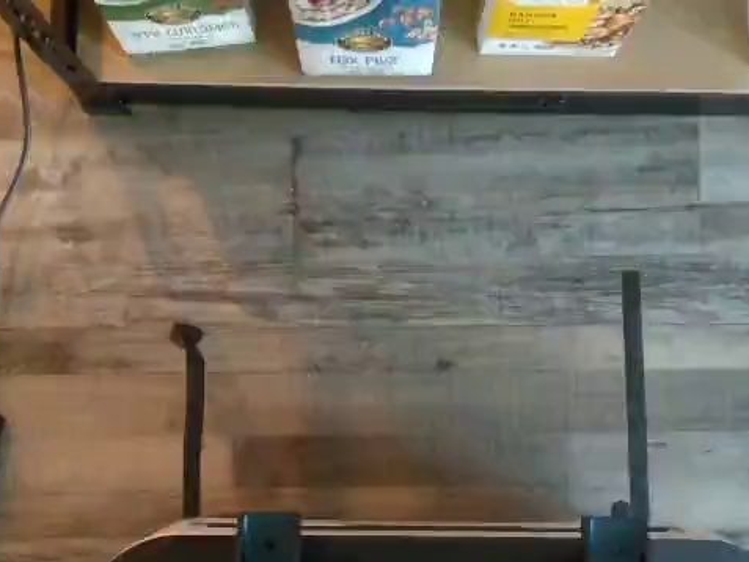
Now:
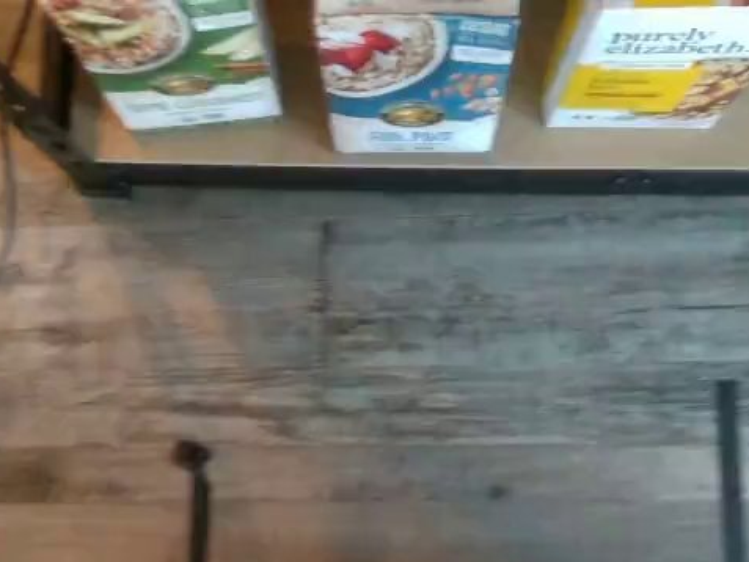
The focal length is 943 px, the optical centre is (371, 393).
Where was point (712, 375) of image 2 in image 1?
[619, 267]
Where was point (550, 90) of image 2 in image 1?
[480, 22]
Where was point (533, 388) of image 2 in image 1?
[472, 277]
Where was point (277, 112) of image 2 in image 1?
[251, 39]
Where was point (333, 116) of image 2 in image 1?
[299, 43]
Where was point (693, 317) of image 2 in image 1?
[605, 217]
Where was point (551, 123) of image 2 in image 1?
[483, 50]
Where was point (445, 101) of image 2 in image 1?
[391, 30]
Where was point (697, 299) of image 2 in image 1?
[610, 201]
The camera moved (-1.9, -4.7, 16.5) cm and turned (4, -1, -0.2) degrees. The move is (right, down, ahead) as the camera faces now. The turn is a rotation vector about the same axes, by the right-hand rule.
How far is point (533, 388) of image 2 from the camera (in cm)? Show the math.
Match in image 1: (472, 277)
Lens distortion: small
With the camera's turn undone = (472, 277) rotated by (-4, 1, 0.2) degrees = (488, 344)
Parallax in x = 488 - 533 = -45 px
Pixels from centre = 488 - 371 = 117 px
Depth = (focal length * move right - pixels from centre * move ahead) / parallax = (943 * (-1.9) - 117 * 16.5) / (-45) = (-1791.7 - 1930.5) / (-45) = -3722.2 / (-45) = 82.7 cm
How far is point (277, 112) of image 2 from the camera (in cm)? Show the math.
Match in image 1: (251, 39)
Lens distortion: small
With the camera's turn undone = (251, 39) rotated by (-4, 1, 0.2) degrees = (271, 113)
Parallax in x = 271 - 277 = -6 px, too small to triangulate
Estimated depth: about 76.2 cm
